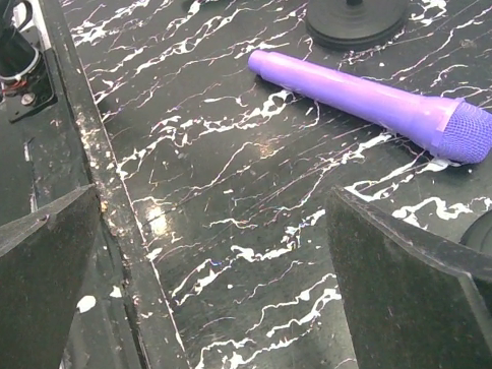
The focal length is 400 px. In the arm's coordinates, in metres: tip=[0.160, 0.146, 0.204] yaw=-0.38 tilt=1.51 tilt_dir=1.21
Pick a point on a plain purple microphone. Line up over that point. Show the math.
Plain purple microphone: at (376, 103)
Spot straight below the gripper: (286, 317)
Offset right in the picture ~ 0.100 m
Offset up in the picture ~ 0.156 m
Picture right, in the arm's axes = (cos(yaw), sin(yaw)) = (cos(-0.38), sin(-0.38)) = (0.929, -0.371)
Picture up, in the arm's axes = (-sin(yaw), cos(yaw)) = (0.371, 0.929)
Move = offset right * picture right + offset up * picture up = 0.100 * (0.929, -0.371) + 0.156 * (0.371, 0.929) = (0.151, 0.108) m
Goal = tip + move = (0.160, 0.146) + (0.151, 0.108) = (0.311, 0.254) m
Length of the move = sqrt(0.151**2 + 0.108**2) = 0.186 m
Already lined up (within 0.02 m)? 0.186 >= 0.02, so no
